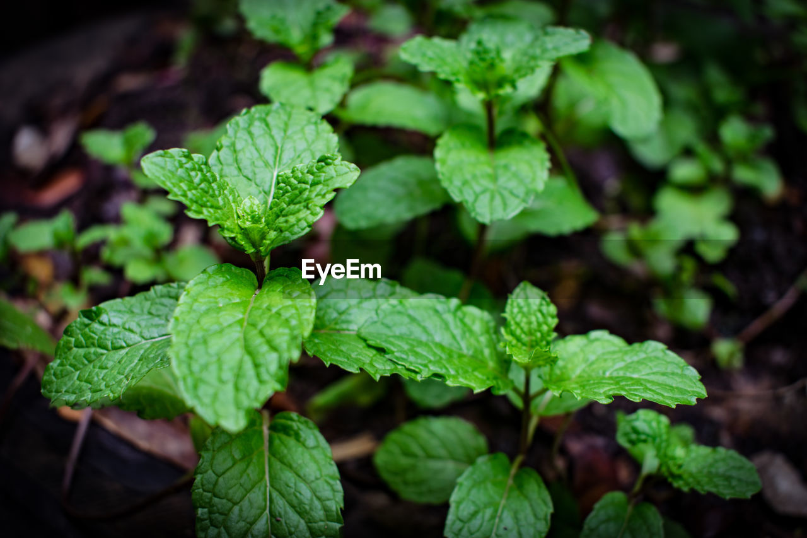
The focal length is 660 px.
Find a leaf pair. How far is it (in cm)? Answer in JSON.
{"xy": [259, 176], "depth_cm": 19.3}
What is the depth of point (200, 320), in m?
0.16
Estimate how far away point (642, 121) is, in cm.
25.3
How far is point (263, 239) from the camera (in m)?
0.18
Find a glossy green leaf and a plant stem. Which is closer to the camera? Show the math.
Glossy green leaf: pixel (238, 339), depth ≈ 16.1 cm
Plant stem: pixel (475, 263), depth ≈ 25.9 cm
Compare the depths: 16.1 < 25.9
Answer: glossy green leaf
